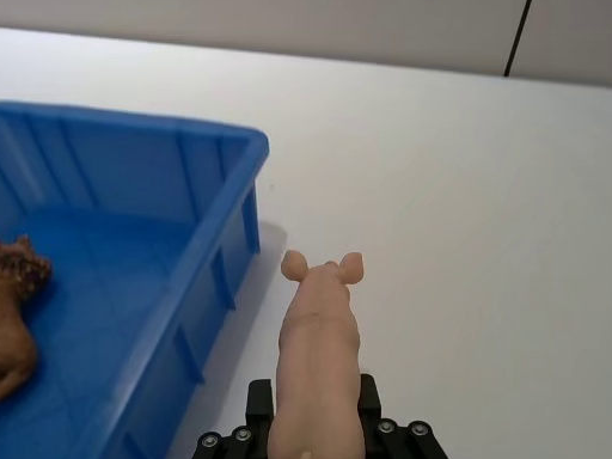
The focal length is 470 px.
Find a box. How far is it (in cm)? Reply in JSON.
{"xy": [158, 132], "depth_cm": 26.0}
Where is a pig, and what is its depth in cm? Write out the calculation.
Position in the image: (318, 326)
Edge pixels: (276, 371), (360, 371)
Span in the image = 360 − 276 = 84 px
True span ≈ 2.7 cm
Depth = focal length × true span / span in the image = 470 × 2.7 / 84 = 15.1 cm
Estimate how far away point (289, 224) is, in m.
0.310
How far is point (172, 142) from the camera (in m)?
0.263
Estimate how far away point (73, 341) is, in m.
0.245
